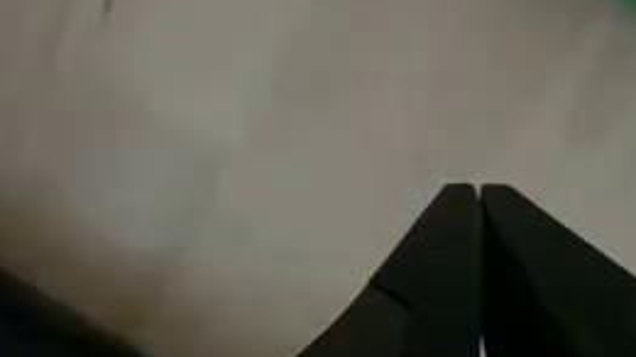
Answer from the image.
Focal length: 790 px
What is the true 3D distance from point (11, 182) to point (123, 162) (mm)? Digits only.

28

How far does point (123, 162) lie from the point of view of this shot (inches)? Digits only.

7.0

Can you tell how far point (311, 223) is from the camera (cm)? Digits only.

17.4

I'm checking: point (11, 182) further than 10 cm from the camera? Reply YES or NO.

YES

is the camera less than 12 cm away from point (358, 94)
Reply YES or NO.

NO

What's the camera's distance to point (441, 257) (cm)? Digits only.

8.1

